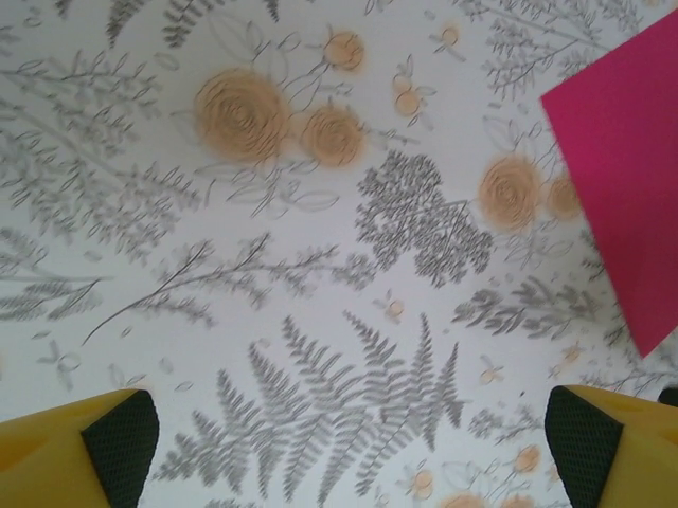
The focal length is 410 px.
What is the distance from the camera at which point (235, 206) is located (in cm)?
18.1

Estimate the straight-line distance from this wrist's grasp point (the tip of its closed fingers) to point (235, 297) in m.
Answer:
0.10

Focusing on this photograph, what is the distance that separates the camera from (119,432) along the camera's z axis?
0.265 feet

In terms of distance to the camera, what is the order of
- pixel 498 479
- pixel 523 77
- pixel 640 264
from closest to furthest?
pixel 523 77, pixel 498 479, pixel 640 264

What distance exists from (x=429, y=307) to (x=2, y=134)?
7.81 inches

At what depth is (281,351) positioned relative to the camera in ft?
0.64

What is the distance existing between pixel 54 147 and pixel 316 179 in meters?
0.10

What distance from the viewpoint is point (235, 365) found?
0.19 metres

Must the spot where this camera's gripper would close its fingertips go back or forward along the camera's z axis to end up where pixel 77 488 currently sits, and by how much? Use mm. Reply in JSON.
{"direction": "back", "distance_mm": 25}

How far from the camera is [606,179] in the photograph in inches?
9.89

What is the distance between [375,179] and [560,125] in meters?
0.12

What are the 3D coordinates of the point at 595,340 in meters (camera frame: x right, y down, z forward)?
(0.161, 0.055, 0.261)

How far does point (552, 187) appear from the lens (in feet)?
0.78

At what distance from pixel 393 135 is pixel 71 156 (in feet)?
0.46

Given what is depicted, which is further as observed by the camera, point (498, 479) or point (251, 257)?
point (498, 479)

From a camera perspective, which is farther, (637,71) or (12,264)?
(637,71)

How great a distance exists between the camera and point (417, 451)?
22.4 cm

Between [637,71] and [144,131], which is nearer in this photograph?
[144,131]

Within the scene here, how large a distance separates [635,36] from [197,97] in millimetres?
259

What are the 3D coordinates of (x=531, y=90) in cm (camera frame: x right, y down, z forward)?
(10.5, -9.1, 22.7)

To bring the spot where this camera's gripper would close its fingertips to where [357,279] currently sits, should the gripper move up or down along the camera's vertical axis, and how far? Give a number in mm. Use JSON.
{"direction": "up", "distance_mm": 22}

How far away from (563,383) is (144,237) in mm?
251

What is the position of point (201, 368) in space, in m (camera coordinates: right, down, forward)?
(-0.063, 0.051, 0.183)

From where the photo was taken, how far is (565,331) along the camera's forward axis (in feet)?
0.82

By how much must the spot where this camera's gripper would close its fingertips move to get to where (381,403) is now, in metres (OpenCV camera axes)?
(0.019, 0.043, 0.120)

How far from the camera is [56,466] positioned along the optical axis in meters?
0.06

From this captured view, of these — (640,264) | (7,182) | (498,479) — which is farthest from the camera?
(640,264)
